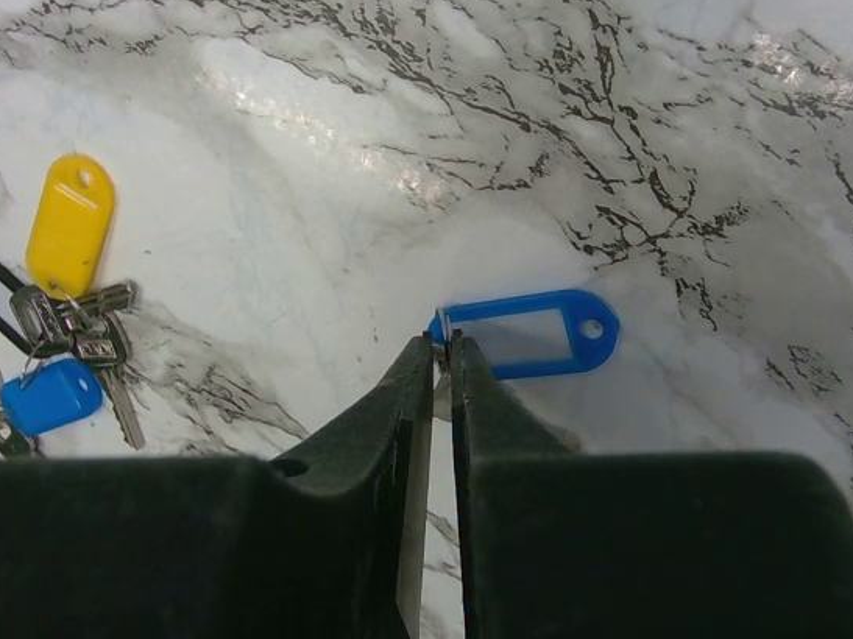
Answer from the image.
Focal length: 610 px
Looking at the image, the blue-tagged key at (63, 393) is positioned relative to the yellow tag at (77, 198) in this vertical direction: down.
Decreasing the gripper's distance from the yellow tag requires a lateral move to the left.
The sideways direction that takes the gripper toward the blue-tagged key is left.
